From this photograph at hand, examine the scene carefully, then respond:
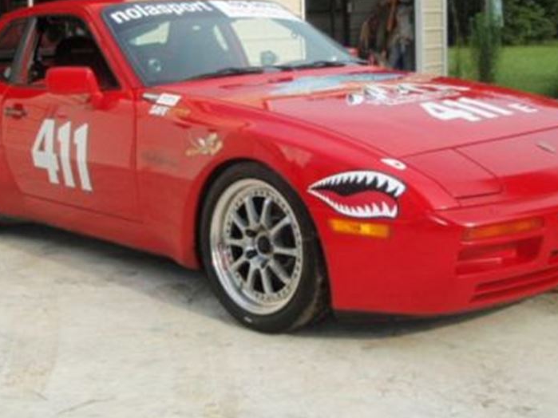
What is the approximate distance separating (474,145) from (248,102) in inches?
39.4

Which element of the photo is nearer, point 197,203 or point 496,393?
point 496,393

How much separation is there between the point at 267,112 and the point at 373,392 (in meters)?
1.25

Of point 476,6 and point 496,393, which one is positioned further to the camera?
point 476,6

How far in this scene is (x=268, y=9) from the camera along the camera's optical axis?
5457 mm

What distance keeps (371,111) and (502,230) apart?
83cm

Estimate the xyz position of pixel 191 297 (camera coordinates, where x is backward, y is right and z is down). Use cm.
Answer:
(-444, -41, 42)

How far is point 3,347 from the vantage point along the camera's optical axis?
3.90 metres

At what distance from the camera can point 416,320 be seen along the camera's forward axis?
155 inches

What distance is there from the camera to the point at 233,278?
4.03 m

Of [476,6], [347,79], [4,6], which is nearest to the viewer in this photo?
[347,79]

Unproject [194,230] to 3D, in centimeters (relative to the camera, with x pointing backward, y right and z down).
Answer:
(-415, -37, 9)

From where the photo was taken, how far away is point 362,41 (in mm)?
16421

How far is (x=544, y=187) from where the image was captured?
3.56 metres

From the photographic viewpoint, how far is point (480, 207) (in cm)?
337

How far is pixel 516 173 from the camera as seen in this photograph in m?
3.54

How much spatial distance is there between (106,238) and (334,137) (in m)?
1.68

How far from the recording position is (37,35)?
5.38m

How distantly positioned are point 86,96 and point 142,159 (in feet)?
1.94

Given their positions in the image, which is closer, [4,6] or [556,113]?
[556,113]

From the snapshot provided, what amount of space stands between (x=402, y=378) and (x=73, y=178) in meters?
2.18

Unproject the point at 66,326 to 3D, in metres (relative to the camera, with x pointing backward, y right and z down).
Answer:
(-4.13, -0.93, 0.51)

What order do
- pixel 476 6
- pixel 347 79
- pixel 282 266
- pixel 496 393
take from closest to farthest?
pixel 496 393 → pixel 282 266 → pixel 347 79 → pixel 476 6
